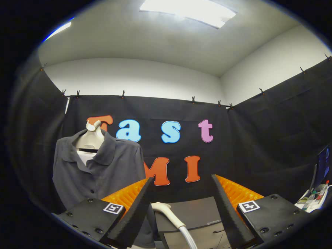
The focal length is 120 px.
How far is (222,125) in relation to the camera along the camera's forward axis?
1461 mm

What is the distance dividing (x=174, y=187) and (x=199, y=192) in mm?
308

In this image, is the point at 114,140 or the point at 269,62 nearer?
the point at 114,140

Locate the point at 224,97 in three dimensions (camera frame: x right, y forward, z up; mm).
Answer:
(1270, 2365, 706)

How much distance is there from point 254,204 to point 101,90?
2.238 metres

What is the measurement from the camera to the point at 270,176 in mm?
793

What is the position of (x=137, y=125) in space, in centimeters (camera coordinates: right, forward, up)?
(-29.2, 119.8, -0.7)

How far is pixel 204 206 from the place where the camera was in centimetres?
50.7

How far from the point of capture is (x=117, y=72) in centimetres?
198.7

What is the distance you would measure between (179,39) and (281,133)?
2.281 metres

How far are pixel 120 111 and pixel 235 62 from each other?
2473 millimetres

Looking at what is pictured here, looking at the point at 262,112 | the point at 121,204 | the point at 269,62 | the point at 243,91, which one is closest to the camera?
the point at 121,204

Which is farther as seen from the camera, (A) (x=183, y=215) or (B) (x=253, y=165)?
(B) (x=253, y=165)

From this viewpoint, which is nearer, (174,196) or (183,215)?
(183,215)

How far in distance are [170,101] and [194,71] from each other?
65.22 inches

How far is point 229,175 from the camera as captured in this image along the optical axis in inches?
48.82

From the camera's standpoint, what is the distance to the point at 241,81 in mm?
1875

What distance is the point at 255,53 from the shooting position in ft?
4.601

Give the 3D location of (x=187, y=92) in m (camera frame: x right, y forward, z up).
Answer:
(0.390, 2.196, 0.693)

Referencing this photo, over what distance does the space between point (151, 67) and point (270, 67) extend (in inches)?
88.70

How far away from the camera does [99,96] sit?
1.240m

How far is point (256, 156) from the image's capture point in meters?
1.042

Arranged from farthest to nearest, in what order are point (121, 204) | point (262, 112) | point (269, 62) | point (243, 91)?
point (243, 91) → point (269, 62) → point (262, 112) → point (121, 204)
